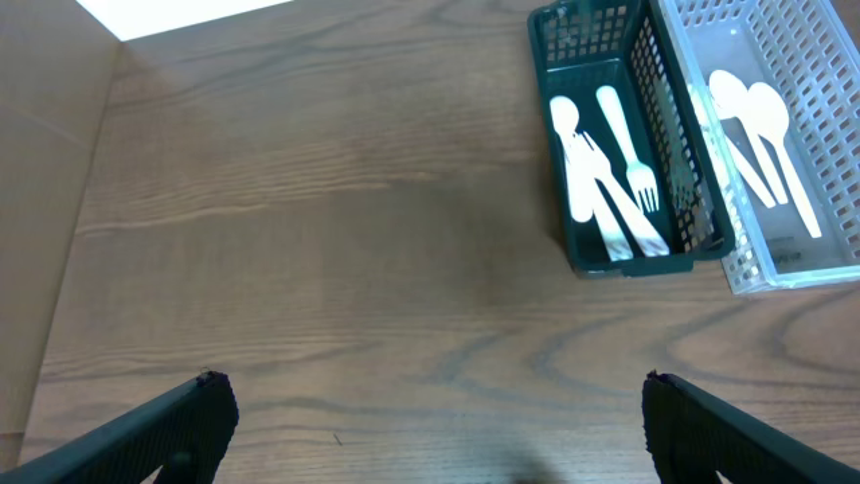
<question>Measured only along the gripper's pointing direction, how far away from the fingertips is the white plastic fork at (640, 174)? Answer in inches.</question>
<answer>The white plastic fork at (640, 174): 14.4 inches.</answer>
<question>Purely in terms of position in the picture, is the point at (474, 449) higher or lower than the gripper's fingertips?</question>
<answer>The point at (474, 449) is lower in the picture.</answer>
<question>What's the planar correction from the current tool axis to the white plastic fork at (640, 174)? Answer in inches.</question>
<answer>You'd move 8.4 inches to the right and 2.5 inches down.</answer>
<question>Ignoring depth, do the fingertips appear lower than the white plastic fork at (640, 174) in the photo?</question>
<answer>Yes.</answer>
